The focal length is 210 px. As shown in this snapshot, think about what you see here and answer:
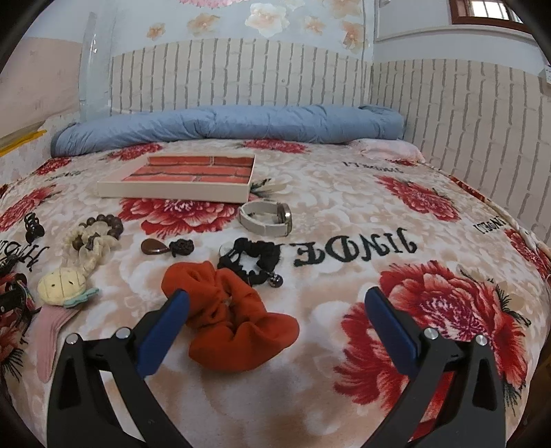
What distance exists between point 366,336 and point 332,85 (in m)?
1.51

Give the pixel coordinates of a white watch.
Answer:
(265, 217)

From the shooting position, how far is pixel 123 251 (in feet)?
0.72

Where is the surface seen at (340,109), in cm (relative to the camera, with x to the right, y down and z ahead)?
(32.9, -59.5, 93.6)

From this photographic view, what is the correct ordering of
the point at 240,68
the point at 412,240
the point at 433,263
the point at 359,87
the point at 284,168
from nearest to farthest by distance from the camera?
the point at 433,263 → the point at 412,240 → the point at 284,168 → the point at 240,68 → the point at 359,87

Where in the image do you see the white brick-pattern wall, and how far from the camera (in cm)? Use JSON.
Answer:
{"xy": [241, 72], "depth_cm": 105.6}

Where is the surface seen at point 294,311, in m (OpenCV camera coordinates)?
(0.017, 0.077, 0.180)

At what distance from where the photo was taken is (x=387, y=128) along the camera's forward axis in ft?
2.94

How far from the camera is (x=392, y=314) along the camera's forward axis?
79 mm

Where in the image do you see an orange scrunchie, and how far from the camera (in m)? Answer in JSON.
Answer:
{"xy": [231, 321], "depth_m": 0.135}

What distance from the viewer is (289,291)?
20.2 cm

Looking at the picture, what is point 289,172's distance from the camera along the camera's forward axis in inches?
20.23

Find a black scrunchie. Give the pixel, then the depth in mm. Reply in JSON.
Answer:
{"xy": [253, 260], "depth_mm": 236}

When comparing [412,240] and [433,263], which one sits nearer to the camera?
[433,263]

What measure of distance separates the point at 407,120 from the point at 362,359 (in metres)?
1.29

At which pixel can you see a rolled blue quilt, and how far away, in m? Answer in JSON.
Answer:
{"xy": [224, 128], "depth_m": 0.842}

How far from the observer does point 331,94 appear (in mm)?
1222

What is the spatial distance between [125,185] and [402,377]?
478 millimetres

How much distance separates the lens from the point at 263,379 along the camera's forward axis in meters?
0.12

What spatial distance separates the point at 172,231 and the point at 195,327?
18.0 centimetres

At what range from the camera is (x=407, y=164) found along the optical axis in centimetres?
85.2

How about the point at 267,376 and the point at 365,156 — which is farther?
the point at 365,156

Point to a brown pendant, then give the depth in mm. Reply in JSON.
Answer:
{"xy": [155, 247], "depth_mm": 234}
